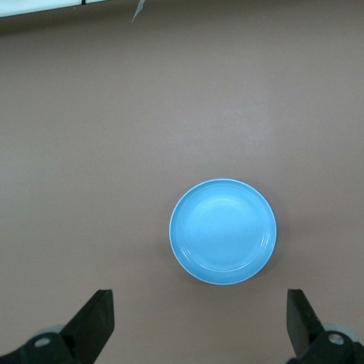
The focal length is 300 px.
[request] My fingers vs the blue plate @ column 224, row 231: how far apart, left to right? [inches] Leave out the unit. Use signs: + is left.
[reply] -0.7
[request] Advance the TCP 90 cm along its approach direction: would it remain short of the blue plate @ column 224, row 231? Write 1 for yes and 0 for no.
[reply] 0
